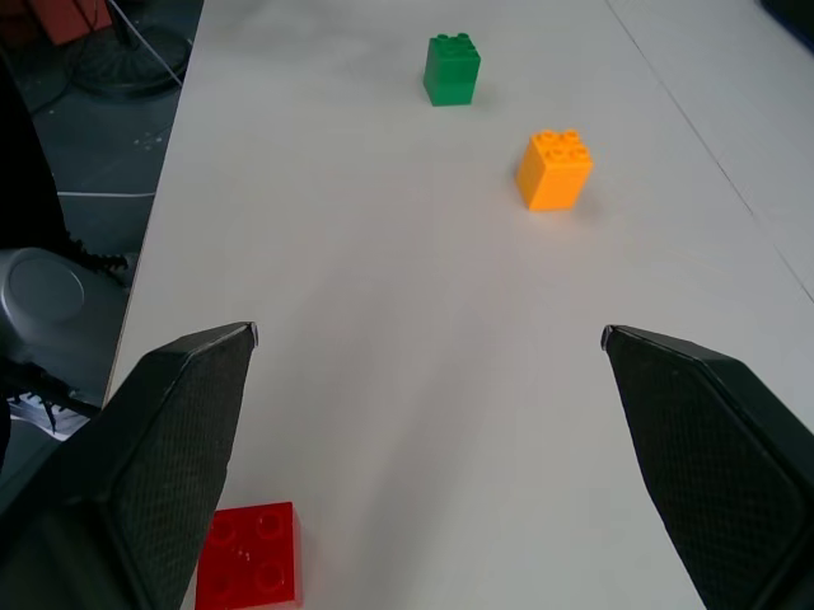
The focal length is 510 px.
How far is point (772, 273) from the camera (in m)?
0.304
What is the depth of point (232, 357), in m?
0.089
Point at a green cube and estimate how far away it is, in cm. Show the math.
Position in the image: (453, 60)
Opposite edges: (452, 37), (452, 104)
Span in pixels = 104 − 37 = 67 px
True span ≈ 4.8 cm
Distance from the camera = focal length × true span ÷ span in pixels = 510 × 4.8 ÷ 67 = 36.5 cm
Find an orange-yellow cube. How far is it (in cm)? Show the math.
Position in the image: (555, 168)
Opposite edges: (552, 131), (556, 208)
Span in pixels = √((556 − 552)² + (208 − 131)²) = 77 px
True span ≈ 4.6 cm
Distance from the camera = focal length × true span ÷ span in pixels = 510 × 4.6 ÷ 77 = 30.5 cm
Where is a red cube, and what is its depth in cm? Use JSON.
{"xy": [249, 555], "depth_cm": 16.4}
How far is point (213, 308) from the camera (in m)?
0.260
